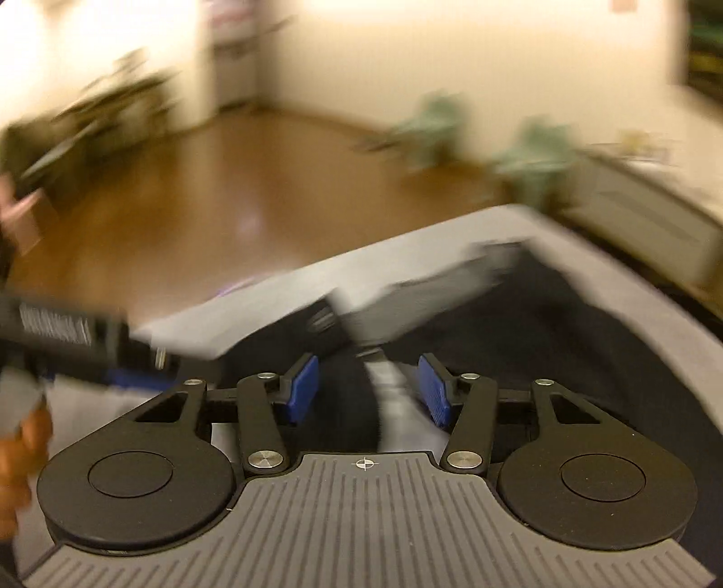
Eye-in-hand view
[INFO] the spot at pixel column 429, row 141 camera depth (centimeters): 190
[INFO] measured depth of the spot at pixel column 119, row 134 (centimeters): 236
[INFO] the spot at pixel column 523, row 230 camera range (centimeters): 39
